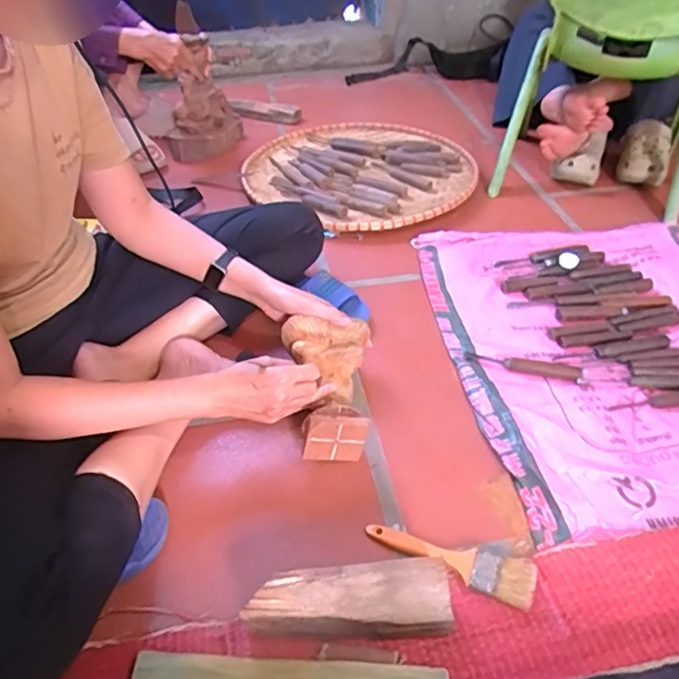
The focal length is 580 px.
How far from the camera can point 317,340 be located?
30.22 inches

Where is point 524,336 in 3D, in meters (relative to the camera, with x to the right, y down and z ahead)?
(0.282, -0.005, 0.878)

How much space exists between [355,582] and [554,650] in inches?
8.09

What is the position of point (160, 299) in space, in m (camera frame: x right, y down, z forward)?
(-0.259, -0.058, 0.832)

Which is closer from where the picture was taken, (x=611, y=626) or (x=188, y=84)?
(x=611, y=626)

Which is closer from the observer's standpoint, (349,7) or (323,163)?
(323,163)

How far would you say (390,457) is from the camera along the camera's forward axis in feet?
2.447

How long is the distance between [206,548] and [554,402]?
482 millimetres

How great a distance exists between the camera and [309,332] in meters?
0.767

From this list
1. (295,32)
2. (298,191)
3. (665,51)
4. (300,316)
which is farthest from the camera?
(295,32)

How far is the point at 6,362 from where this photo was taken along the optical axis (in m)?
0.574

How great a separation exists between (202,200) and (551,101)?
0.760 metres

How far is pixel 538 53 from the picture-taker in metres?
1.132

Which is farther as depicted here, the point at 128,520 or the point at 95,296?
the point at 95,296

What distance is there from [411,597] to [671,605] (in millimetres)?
267

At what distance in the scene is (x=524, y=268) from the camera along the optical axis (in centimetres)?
99.8

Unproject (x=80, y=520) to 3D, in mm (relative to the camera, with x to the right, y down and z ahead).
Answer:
(-239, 167, 532)

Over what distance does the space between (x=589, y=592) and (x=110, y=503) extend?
1.623ft

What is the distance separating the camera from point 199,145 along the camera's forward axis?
4.317 ft

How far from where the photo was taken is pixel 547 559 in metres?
0.623

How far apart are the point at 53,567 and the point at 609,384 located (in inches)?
27.64

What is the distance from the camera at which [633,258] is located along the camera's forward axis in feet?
3.288

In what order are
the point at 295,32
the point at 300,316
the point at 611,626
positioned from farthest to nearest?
1. the point at 295,32
2. the point at 300,316
3. the point at 611,626
